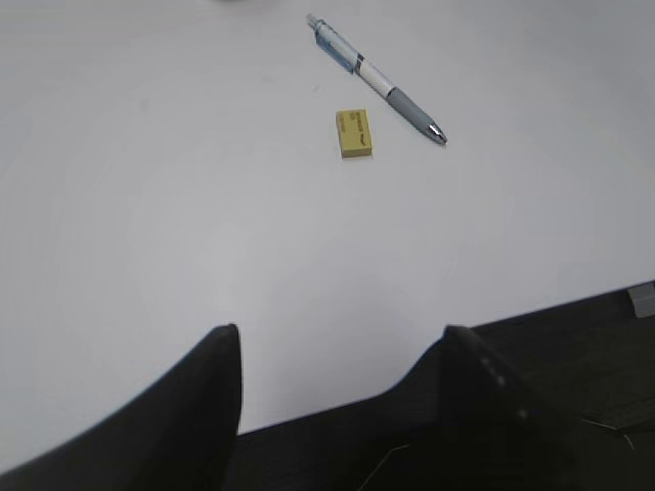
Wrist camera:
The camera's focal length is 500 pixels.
depth to the point at (340, 41) (millimeters) = 383
camera range to the point at (128, 354) (millimeters) = 303
viewer distance to the point at (132, 423) (millimeters) = 77
camera depth of the point at (592, 467) (millimeters) = 66
the point at (63, 314) distance to camera (millimeters) = 310
the point at (331, 90) distance from viewpoint (millimeters) = 378
the point at (180, 122) observed depth (millimeters) = 362
